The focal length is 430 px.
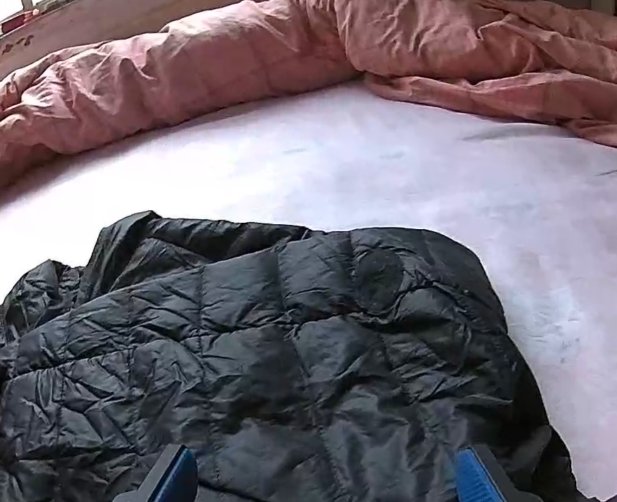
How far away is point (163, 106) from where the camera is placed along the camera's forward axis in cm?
73.6

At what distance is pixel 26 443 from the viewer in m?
0.19

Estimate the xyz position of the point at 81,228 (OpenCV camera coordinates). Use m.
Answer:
(-0.270, -0.038, 0.472)

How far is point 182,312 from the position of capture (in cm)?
25.1

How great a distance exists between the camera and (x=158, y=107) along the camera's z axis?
73.6 centimetres

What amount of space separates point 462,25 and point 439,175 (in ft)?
1.22

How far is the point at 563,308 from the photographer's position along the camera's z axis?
0.851 ft

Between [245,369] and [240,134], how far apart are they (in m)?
0.49

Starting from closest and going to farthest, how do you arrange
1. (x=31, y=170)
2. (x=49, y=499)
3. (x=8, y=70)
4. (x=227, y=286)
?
(x=49, y=499), (x=227, y=286), (x=31, y=170), (x=8, y=70)

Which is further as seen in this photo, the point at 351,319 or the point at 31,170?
the point at 31,170

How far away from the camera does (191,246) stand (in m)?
0.30

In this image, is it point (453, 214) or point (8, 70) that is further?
point (8, 70)

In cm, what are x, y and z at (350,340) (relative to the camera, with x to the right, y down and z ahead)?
(2.1, 4.5, 21.5)

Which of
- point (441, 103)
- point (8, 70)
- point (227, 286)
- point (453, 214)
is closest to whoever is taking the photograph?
point (227, 286)

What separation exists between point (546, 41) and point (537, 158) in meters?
0.27

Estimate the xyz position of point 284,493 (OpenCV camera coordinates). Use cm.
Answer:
(-1.0, 9.4, 15.1)

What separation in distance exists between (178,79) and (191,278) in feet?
1.93

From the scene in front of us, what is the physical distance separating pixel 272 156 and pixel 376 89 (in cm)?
30.5

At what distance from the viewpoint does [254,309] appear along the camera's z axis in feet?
0.80

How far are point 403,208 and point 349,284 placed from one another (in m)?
0.17

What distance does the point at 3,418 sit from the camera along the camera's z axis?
200 millimetres

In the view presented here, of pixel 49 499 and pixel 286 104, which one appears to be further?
pixel 286 104

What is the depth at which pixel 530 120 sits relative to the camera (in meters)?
0.56
